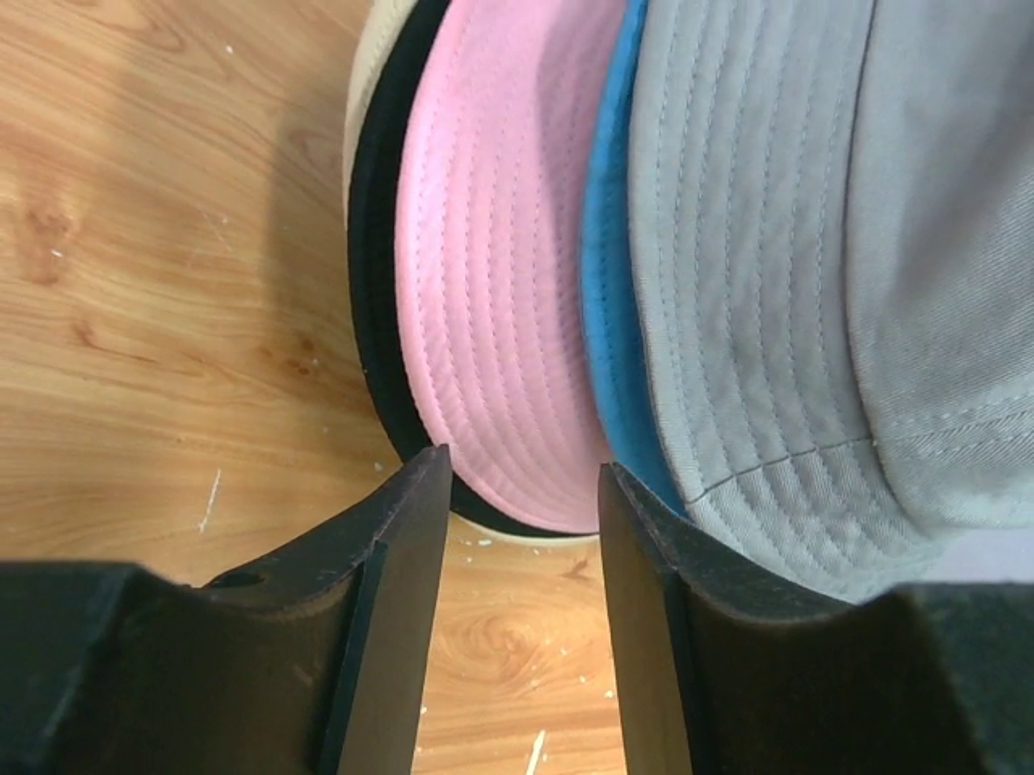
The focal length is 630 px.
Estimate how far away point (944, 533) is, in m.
0.163
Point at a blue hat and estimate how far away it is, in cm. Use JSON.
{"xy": [608, 314], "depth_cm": 15.7}
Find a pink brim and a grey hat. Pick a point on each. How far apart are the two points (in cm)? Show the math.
Pink brim: pixel (508, 97), depth ≈ 15.9 cm
Grey hat: pixel (831, 165), depth ≈ 14.0 cm
Offset across the image ≈ 7.7 cm
Depth offset = 15.9 - 14.0 = 1.9 cm
Distance = √(offset across the image² + depth offset²) = √(7.7² + 1.9²) = 7.9 cm
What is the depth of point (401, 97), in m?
0.171
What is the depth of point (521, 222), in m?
0.162
